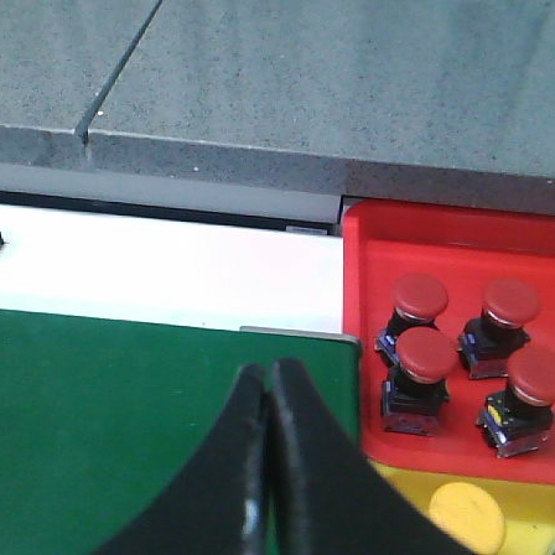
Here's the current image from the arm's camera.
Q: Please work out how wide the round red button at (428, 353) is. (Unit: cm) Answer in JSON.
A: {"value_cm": 3.4}
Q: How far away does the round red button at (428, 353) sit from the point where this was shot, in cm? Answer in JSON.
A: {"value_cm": 37.4}
